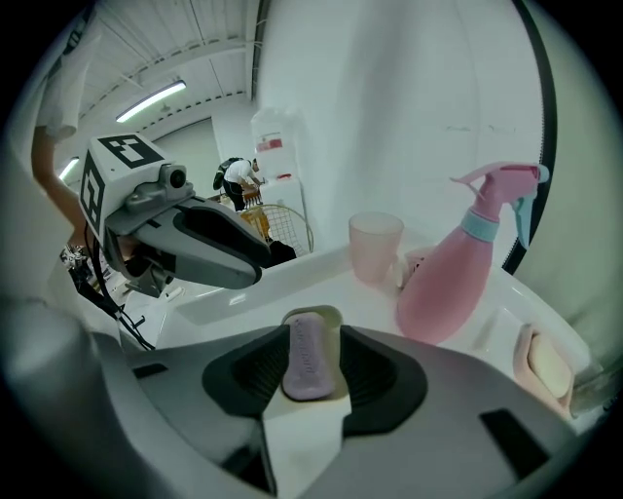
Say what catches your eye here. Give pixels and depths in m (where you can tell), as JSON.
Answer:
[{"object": "pink spray bottle", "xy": [458, 263]}, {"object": "cream soap dish", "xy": [330, 316]}, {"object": "pink cup", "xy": [376, 246], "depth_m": 0.177}]

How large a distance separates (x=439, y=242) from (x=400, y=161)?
0.193 metres

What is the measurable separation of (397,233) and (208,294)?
0.307m

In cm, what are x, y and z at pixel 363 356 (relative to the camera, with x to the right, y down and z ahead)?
(2.9, 5.8, 7.1)

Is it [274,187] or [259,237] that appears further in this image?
[274,187]

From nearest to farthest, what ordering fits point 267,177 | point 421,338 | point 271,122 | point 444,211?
point 421,338 < point 444,211 < point 271,122 < point 267,177

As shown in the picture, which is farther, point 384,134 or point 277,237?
point 277,237

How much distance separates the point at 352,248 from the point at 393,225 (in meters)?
0.068

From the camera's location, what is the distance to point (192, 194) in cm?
13.3

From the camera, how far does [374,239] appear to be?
6.83 inches

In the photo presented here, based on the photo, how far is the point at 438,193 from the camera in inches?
8.32

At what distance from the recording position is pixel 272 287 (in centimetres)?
23.6

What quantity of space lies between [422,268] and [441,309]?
0.047m

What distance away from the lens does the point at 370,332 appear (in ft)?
0.275

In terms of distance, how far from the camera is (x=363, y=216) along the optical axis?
0.219 meters

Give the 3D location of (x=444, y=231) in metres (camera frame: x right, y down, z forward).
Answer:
(0.249, -0.043, 0.221)

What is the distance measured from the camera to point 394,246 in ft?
0.586

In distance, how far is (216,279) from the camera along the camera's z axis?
0.097 m
